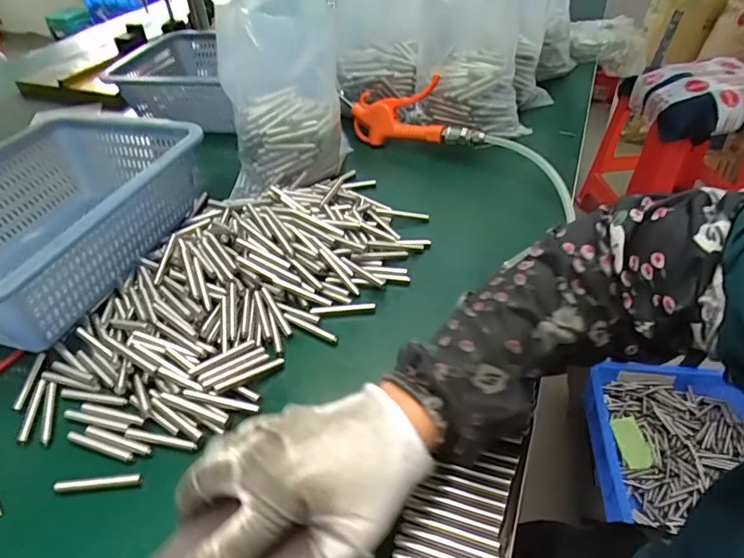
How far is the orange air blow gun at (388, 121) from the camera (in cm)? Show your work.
Opposite edges: (356, 136), (484, 133)
Physical size: about 16.9 cm
Size in the image = sqrt((484 - 356)^2 + (136 - 133)^2) = 128 px
Focal length: about 490 px
Distance = focal length * physical size / size in the image = 490 * 16.9 / 128 = 64.7 cm
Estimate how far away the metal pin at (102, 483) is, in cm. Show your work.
Opposite edges: (52, 488), (142, 479)
Physical size: about 6.1 cm
Size in the image = sqrt((142 - 52)^2 + (488 - 479)^2) = 90 px
Distance = focal length * physical size / size in the image = 490 * 6.1 / 90 = 33.2 cm
